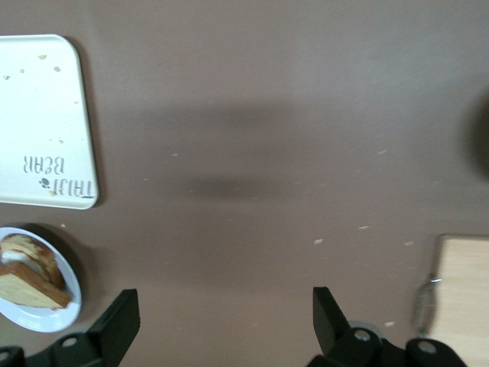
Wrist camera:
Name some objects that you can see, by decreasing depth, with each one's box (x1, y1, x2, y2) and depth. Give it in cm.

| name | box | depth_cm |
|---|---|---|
| white plate | [0, 227, 82, 333] | 57.3 |
| white tray | [0, 35, 99, 209] | 49.1 |
| bread slice | [0, 234, 64, 288] | 49.1 |
| bread slice | [0, 262, 71, 310] | 47.1 |
| wooden cutting board | [429, 235, 489, 367] | 41.4 |

